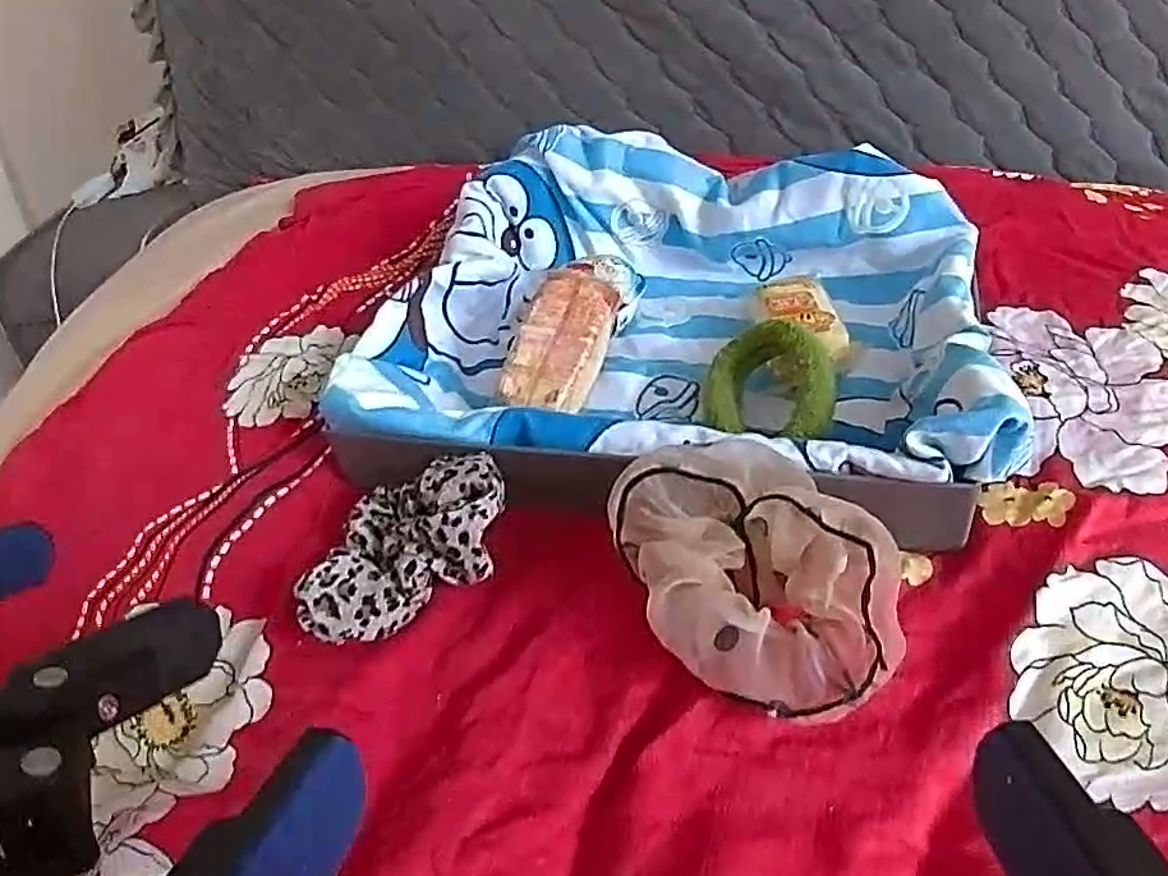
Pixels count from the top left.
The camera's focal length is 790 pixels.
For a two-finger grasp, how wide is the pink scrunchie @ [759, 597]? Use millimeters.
Maybe 76 millimeters.
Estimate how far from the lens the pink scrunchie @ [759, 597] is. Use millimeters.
The pink scrunchie @ [759, 597] sits about 275 millimeters away.
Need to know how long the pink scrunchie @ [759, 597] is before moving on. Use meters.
I'd put the pink scrunchie @ [759, 597] at 0.113 meters.
